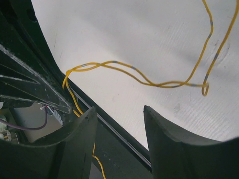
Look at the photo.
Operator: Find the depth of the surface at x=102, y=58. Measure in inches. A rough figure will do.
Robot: About 14 inches from the camera.
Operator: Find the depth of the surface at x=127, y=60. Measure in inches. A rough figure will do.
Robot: About 12 inches from the camera.
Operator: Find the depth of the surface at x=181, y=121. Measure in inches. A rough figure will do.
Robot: About 10 inches from the camera.
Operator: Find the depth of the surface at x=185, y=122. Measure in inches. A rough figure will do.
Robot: About 10 inches from the camera.
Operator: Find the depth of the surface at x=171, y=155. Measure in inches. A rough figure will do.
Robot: About 3 inches from the camera.
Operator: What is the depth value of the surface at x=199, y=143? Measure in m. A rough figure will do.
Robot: 0.06 meters, roughly.
